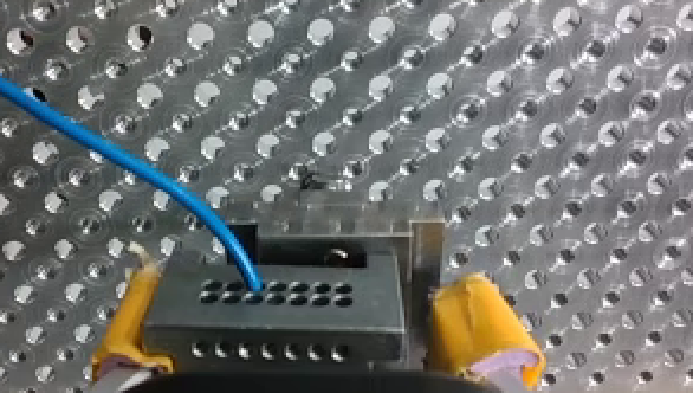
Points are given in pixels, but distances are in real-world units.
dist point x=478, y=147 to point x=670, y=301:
10.5 centimeters
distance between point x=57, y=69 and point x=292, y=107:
8.0 centimeters
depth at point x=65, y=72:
23.7 centimeters
